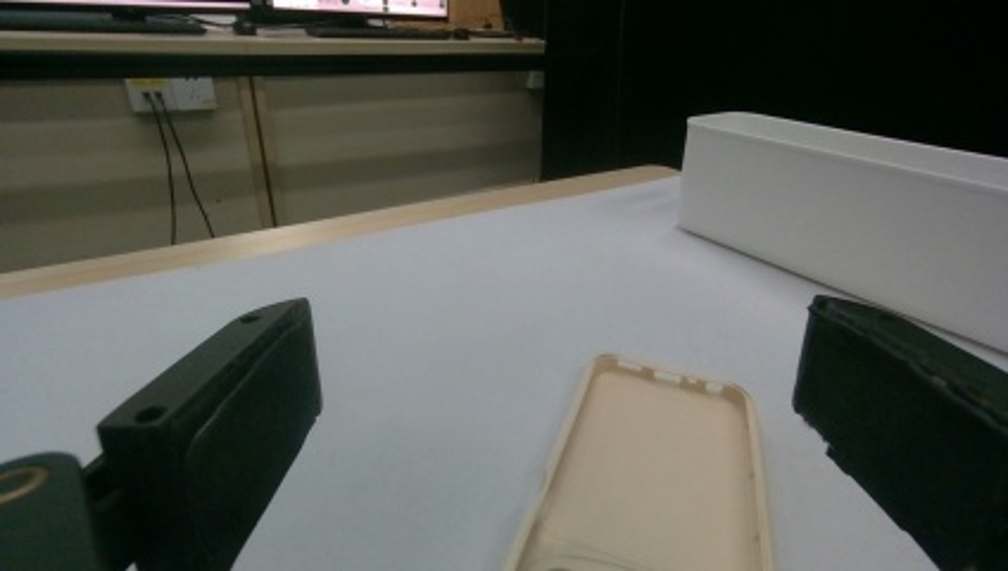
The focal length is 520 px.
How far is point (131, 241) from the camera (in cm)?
125.3
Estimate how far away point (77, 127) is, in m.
1.104
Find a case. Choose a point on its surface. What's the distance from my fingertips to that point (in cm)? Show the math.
Where the fingertips would meet: at (548, 320), depth: about 11.4 cm
Case: at (654, 474), depth: about 21.7 cm
Ahead = object depth - fingertip depth = 21.7 - 11.4 = 10.3 cm
Right of the fingertips: about 5.4 cm
Down from the fingertips: about 7.2 cm
Distance = sqrt(ahead^2 + right^2 + down^2) = sqrt(10.3^2 + 5.4^2 + 7.2^2) = 13.7 cm
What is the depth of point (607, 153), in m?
1.531
